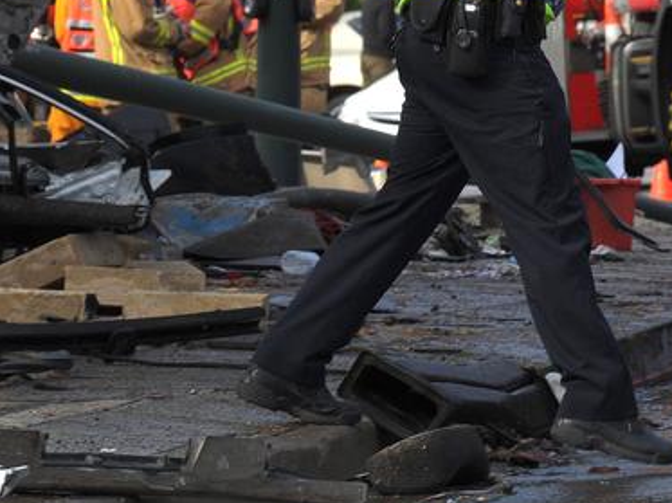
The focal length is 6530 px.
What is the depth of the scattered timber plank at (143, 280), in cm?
1815.6
